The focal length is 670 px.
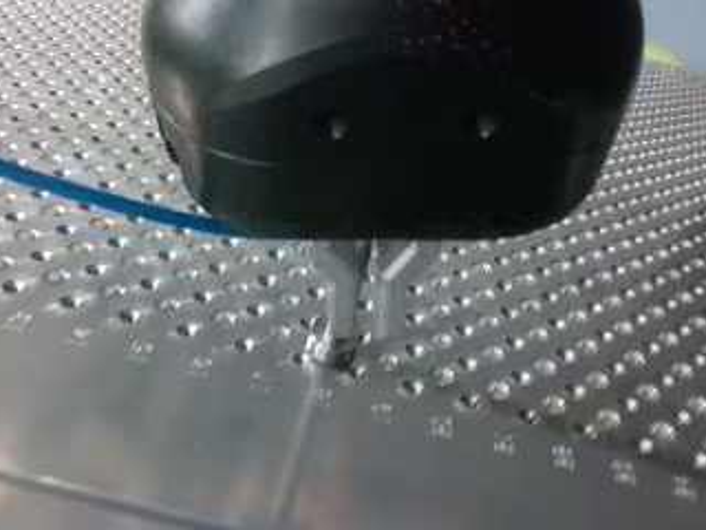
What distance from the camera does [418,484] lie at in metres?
0.20

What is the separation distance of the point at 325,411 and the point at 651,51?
32.83 inches

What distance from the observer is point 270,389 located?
0.21 meters

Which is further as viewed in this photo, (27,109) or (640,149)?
(640,149)

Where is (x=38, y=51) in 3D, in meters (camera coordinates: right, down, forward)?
(-0.189, -0.128, 0.397)

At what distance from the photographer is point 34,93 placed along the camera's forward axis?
350 mm

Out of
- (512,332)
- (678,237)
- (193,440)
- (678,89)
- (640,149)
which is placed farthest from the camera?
(678,89)

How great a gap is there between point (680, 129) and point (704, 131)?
25 mm

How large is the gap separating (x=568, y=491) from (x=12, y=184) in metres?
0.24

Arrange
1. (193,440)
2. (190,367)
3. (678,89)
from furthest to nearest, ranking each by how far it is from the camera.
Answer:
(678,89) > (190,367) > (193,440)

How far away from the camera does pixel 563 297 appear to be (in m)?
0.30

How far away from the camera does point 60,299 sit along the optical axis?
222 mm

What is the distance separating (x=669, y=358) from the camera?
11.14 inches

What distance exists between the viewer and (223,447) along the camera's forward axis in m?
0.19

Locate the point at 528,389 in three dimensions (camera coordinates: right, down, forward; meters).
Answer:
(0.062, 0.045, 0.243)

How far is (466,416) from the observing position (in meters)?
0.22

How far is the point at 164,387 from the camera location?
201 millimetres

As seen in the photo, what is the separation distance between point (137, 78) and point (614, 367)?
12.11 inches

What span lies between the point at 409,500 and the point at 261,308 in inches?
3.57

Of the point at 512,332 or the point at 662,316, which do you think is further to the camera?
the point at 662,316

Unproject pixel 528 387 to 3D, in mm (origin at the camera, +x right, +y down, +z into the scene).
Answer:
(63, 44, 245)

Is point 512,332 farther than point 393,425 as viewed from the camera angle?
Yes

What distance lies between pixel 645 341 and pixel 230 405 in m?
0.18
